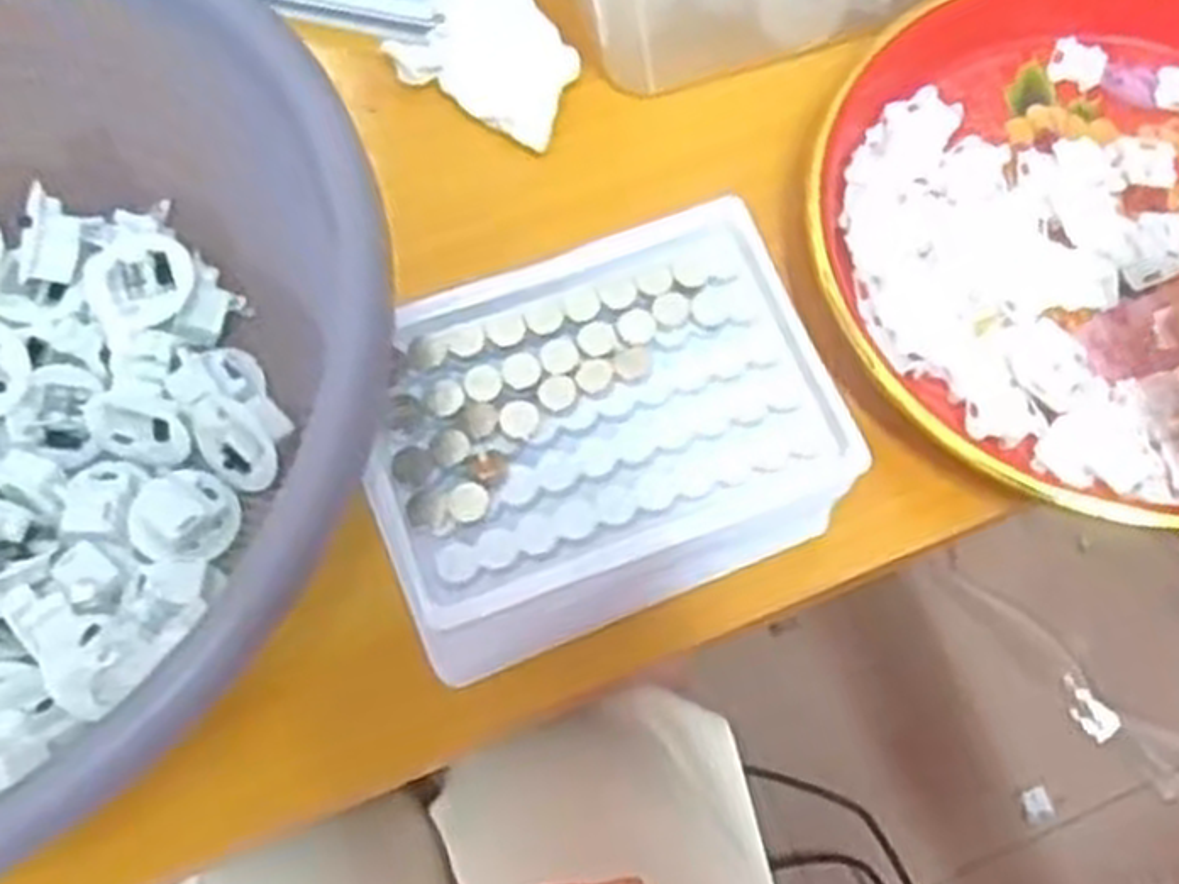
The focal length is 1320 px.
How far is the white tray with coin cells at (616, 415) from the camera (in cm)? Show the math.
Opposite edges: (377, 530), (814, 345)
Actual span ≈ 14.4 cm
Span in pixels = √((814 - 377)² + (530 - 345)²) = 475 px
Depth = focal length × actual span / span in pixels = 1320 × 14.4 / 475 = 40.0 cm
